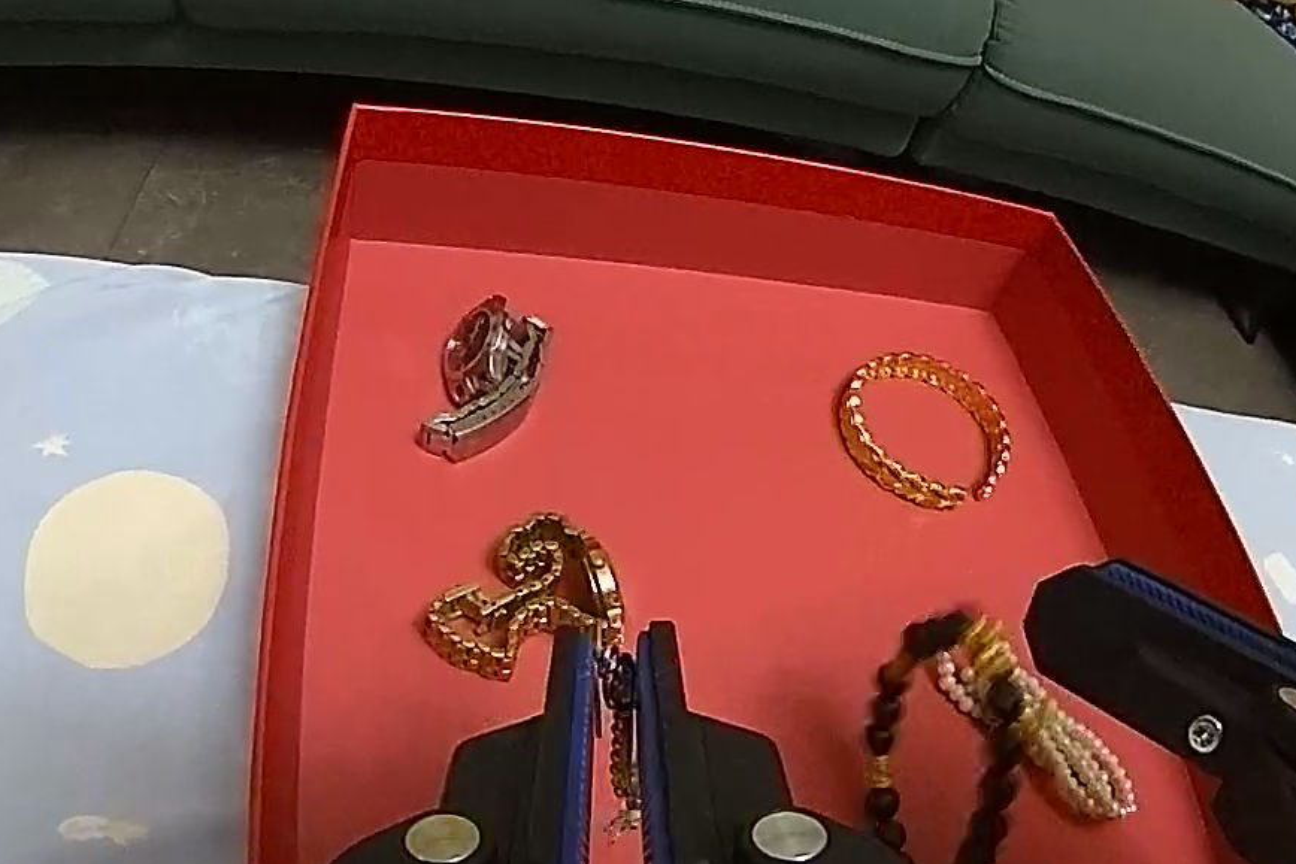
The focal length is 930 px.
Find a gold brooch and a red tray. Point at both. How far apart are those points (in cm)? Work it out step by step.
Gold brooch: pixel (551, 569), depth ≈ 20.7 cm
Red tray: pixel (708, 293), depth ≈ 29.7 cm
Gap in the image plane ≈ 8.8 cm
Depth gap = 29.7 − 20.7 = 9.0 cm
Total distance = √(gap in the image plane² + depth gap²) = √(8.8² + 9.0²) = 12.6 cm
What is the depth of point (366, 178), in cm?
25.8
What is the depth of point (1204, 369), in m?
1.076
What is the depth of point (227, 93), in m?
0.958
